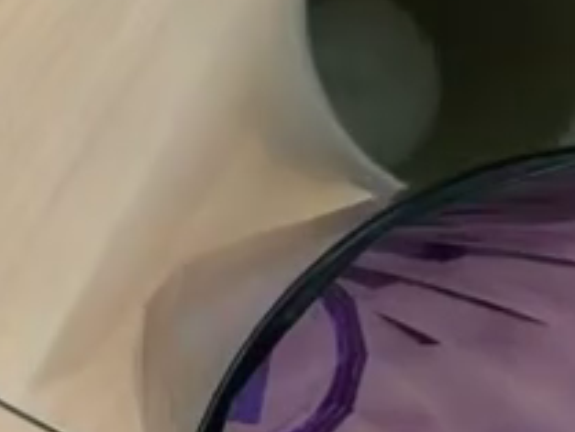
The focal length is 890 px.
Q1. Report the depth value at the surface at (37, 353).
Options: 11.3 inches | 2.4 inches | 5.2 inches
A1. 11.3 inches

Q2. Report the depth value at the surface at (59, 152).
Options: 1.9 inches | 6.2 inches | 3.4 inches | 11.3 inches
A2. 11.3 inches

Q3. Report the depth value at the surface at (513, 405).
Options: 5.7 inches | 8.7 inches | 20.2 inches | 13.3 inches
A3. 5.7 inches

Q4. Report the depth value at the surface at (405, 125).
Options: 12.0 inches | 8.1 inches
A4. 12.0 inches

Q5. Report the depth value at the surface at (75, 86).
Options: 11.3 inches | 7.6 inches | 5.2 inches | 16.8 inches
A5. 11.3 inches

